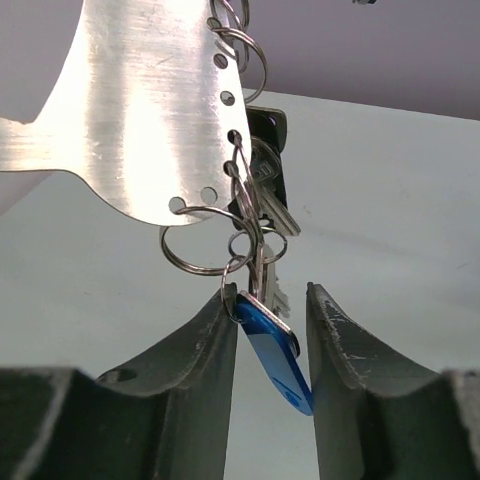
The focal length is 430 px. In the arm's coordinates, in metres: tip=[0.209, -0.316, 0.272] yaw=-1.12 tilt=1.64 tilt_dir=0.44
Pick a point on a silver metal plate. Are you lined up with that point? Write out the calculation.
Silver metal plate: pixel (116, 99)
Spot straight below the gripper: below the picture
Offset right in the picture ~ -0.026 m
Offset up in the picture ~ 0.004 m
Picture right, in the arm's axes = (cos(yaw), sin(yaw)) = (cos(-1.12), sin(-1.12)) = (0.436, -0.900)
Picture up, in the arm's axes = (-sin(yaw), cos(yaw)) = (0.900, 0.436)
Move = offset right * picture right + offset up * picture up = -0.026 * (0.436, -0.900) + 0.004 * (0.900, 0.436) = (-0.008, 0.025) m
Goal = tip + move = (0.209, -0.316) + (-0.008, 0.025) = (0.201, -0.291) m
Distance to move = sqrt((-0.008)**2 + 0.025**2) = 0.026 m
Lined up (within 0.02 m)? 0.026 >= 0.02, so no
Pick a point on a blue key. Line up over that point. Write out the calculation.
Blue key: pixel (272, 339)
Spot straight below the gripper: below the picture
Offset right in the picture ~ 0.002 m
Offset up in the picture ~ -0.022 m (measured in the arm's xy plane; from this camera angle, the point appears above the landing spot)
Picture right, in the arm's axes = (cos(yaw), sin(yaw)) = (cos(-1.12), sin(-1.12)) = (0.436, -0.900)
Picture up, in the arm's axes = (-sin(yaw), cos(yaw)) = (0.900, 0.436)
Move = offset right * picture right + offset up * picture up = 0.002 * (0.436, -0.900) + (-0.022) * (0.900, 0.436) = (-0.019, -0.011) m
Goal = tip + move = (0.209, -0.316) + (-0.019, -0.011) = (0.190, -0.327) m
Distance to move = sqrt((-0.019)**2 + (-0.011)**2) = 0.022 m
Lined up to begin with (within 0.02 m)? 0.022 >= 0.02, so no
